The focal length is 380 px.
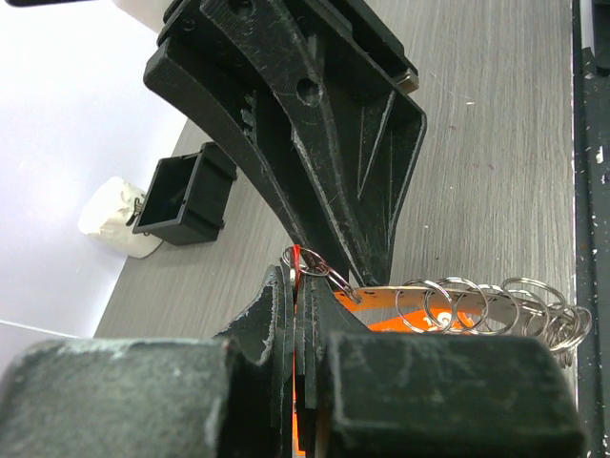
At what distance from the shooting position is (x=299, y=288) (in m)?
0.12

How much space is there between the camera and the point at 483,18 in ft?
1.53

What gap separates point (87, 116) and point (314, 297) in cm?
74.2

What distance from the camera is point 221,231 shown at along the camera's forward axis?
582 mm

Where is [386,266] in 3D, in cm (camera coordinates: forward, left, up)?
(15.1, -3.2, -1.4)

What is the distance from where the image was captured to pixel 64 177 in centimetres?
65.2

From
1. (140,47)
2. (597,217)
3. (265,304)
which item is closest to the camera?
(265,304)

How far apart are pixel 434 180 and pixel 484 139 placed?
6.6cm

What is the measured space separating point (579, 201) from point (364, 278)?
277 mm

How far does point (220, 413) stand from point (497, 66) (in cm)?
49.7

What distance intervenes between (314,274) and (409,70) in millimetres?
100

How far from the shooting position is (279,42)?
116mm

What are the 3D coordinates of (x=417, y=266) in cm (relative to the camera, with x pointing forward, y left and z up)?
(37.6, -11.2, -3.6)

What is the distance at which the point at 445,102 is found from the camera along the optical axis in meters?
0.44

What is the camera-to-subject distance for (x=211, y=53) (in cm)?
14.1

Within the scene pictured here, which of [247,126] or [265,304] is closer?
[265,304]

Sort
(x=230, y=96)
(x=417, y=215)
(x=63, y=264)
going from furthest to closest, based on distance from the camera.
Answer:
1. (x=63, y=264)
2. (x=417, y=215)
3. (x=230, y=96)

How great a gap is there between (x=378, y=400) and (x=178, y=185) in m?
0.68

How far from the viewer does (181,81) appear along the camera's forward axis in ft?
0.46

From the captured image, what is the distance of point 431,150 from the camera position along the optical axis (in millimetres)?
427

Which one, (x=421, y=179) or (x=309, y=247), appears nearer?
(x=309, y=247)

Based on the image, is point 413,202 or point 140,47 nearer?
point 413,202

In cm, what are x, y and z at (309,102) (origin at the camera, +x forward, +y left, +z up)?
(12.7, -0.1, 4.4)
